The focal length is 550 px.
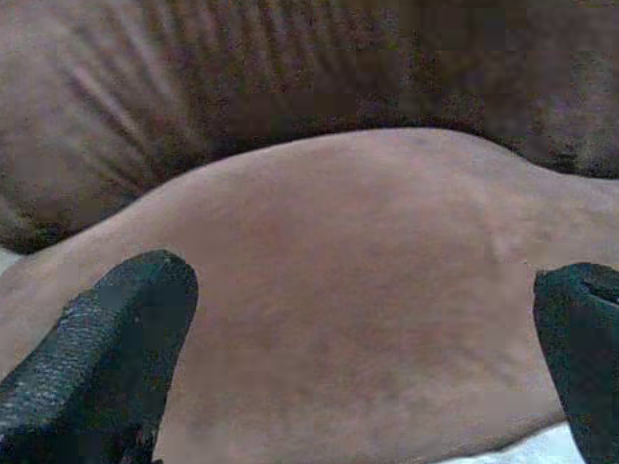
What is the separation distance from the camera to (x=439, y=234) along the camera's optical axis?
0.467m

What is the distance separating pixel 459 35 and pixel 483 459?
449 mm

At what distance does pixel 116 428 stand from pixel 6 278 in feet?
2.343

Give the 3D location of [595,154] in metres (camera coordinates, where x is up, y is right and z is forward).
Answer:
(0.073, 0.267, 0.502)

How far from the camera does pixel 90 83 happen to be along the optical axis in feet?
2.389

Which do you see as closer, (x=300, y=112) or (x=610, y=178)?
(x=610, y=178)

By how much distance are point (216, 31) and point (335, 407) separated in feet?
1.854

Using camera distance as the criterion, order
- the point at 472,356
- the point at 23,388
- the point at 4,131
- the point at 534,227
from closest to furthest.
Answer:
the point at 23,388 → the point at 472,356 → the point at 534,227 → the point at 4,131

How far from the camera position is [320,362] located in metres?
0.386

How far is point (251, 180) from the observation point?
65.5 centimetres

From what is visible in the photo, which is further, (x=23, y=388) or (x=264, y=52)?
(x=264, y=52)

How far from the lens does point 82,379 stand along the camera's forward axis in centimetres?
6.2

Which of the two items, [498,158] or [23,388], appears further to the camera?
[498,158]

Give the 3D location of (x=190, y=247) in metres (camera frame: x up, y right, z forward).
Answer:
(-0.015, -0.118, 0.542)

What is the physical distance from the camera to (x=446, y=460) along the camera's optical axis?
33.5cm

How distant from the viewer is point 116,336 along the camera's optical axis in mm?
68

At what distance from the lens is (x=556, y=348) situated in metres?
0.093

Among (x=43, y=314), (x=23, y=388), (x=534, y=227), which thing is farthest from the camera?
(x=43, y=314)

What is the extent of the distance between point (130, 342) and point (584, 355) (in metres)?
0.068

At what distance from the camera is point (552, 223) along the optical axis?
458 millimetres

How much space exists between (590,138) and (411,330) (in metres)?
0.263

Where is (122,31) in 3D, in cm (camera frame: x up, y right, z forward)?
(27.3, -25.4, 74.4)

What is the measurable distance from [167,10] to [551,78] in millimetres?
511
